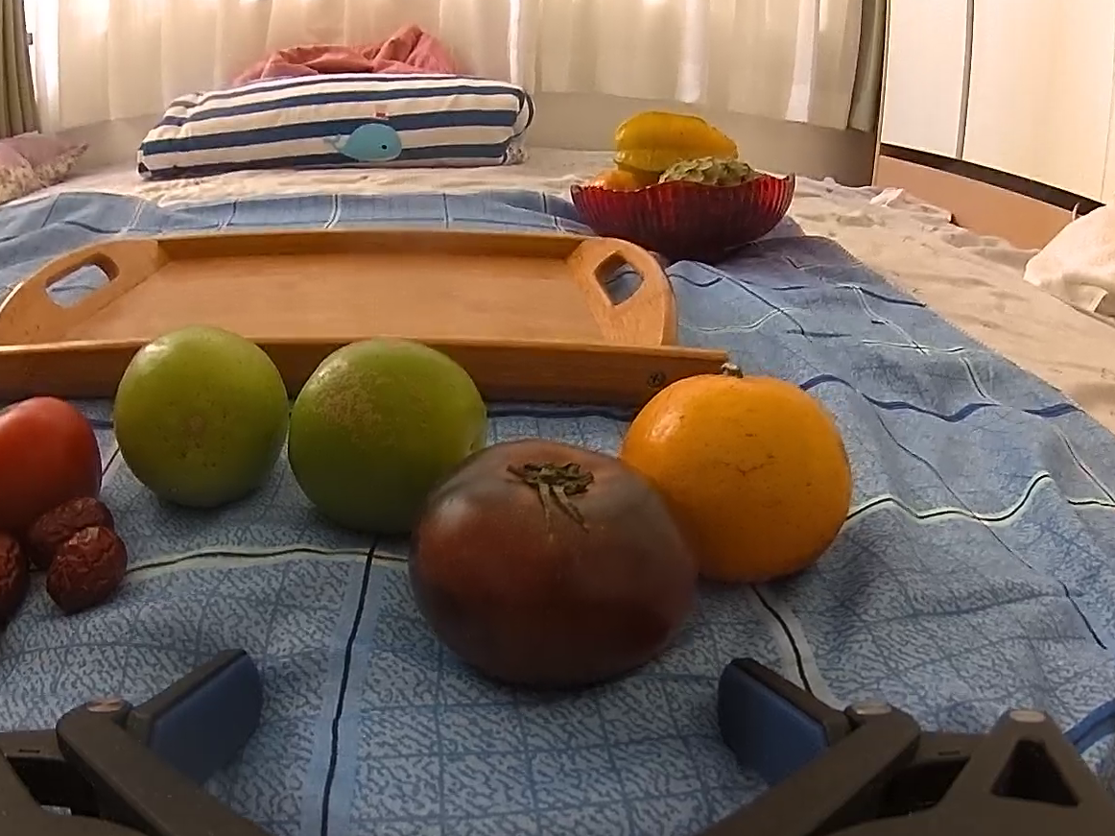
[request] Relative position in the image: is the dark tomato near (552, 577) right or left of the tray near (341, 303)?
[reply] right
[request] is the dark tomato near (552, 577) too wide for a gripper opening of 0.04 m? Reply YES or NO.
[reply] YES
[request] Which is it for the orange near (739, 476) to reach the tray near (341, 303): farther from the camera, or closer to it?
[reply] farther
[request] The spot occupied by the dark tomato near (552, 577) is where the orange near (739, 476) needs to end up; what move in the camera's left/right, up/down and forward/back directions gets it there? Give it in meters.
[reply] left: 0.049 / down: 0.021 / back: 0.028
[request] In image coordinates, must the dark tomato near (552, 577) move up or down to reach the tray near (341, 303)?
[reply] up
